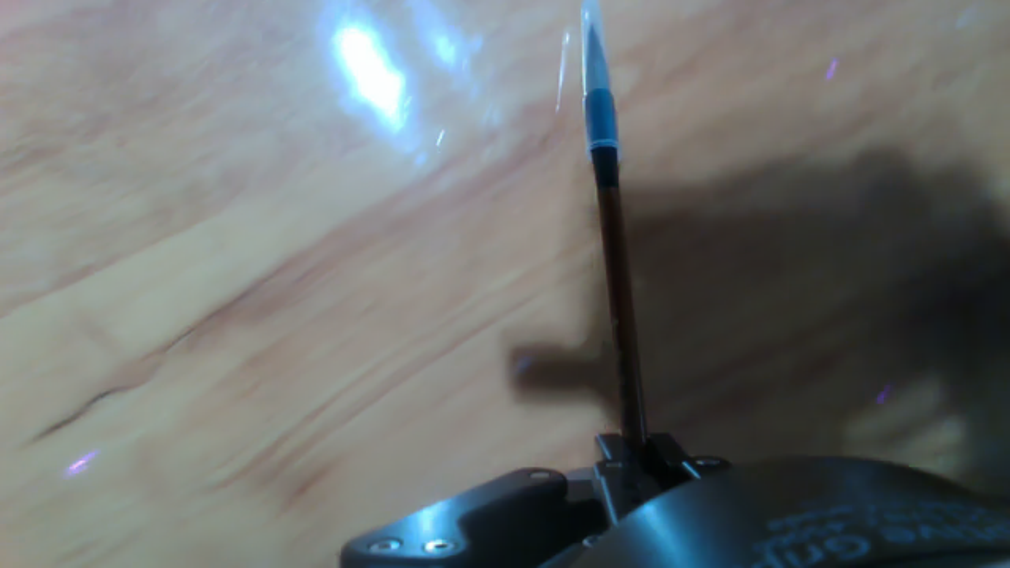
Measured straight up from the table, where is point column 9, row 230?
0.0 cm.
